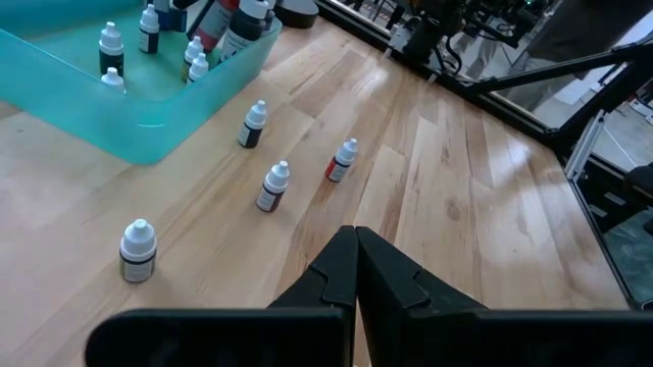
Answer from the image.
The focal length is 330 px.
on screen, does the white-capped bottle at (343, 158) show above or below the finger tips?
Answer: Above.
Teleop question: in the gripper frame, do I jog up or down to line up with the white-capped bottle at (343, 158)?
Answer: Down.
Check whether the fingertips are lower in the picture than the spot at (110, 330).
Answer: No.
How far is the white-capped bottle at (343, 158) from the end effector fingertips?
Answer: 8.7 inches.
